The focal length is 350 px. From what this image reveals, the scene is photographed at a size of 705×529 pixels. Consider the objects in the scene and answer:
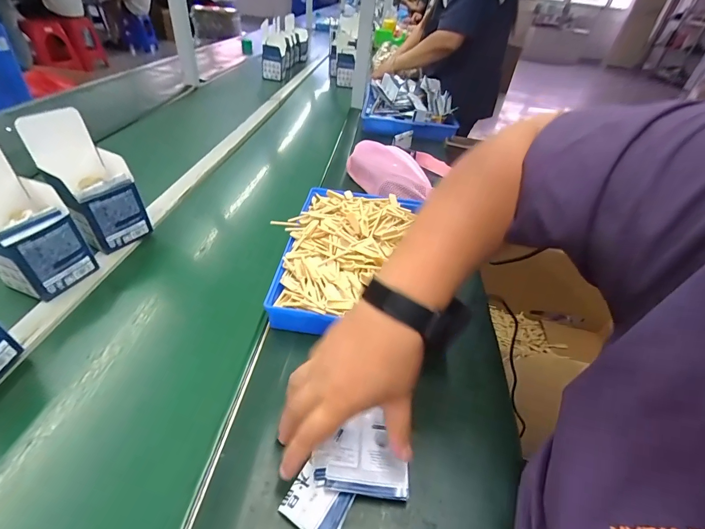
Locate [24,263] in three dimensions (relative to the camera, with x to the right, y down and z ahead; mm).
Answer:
(-396, -1, 422)

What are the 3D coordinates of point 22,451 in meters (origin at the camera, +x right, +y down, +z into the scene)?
(-0.309, 0.175, 0.328)

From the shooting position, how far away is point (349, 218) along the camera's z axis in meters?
0.543

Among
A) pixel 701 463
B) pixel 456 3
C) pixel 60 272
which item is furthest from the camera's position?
pixel 456 3

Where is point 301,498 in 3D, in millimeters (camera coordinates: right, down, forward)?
(-45, 207, 309)

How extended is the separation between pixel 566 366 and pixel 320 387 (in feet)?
1.792

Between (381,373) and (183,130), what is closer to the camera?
(381,373)

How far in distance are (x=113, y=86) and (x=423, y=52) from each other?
1.056 m

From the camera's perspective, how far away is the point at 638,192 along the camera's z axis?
8.71 inches

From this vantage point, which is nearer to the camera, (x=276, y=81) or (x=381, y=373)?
(x=381, y=373)

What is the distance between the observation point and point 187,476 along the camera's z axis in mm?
401

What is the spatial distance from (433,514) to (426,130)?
919 millimetres

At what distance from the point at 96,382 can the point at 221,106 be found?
1.206 metres

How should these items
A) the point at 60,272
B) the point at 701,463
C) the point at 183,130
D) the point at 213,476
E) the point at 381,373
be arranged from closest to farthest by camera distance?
the point at 701,463, the point at 381,373, the point at 213,476, the point at 60,272, the point at 183,130

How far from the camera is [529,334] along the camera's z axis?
41.85 inches

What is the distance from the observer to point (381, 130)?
1016 mm

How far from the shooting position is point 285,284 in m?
0.469

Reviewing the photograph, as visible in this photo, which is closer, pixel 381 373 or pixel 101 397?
pixel 381 373

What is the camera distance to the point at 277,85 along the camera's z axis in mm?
1464

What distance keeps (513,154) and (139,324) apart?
1.562 ft

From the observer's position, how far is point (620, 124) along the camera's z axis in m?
0.247

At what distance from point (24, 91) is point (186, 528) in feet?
8.427

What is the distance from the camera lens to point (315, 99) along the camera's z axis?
5.316ft
